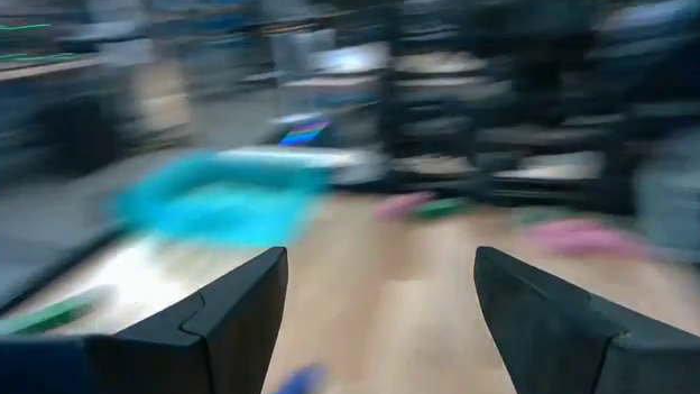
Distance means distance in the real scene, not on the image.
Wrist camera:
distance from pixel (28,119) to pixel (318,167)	337.8 cm.
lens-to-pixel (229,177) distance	68.5 cm.
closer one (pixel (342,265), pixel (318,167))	Pixel (342,265).
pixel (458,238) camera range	49.3 cm.
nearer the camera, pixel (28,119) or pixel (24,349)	Pixel (24,349).
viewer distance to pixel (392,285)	41.8 cm.
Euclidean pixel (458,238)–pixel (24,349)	49.4 cm.
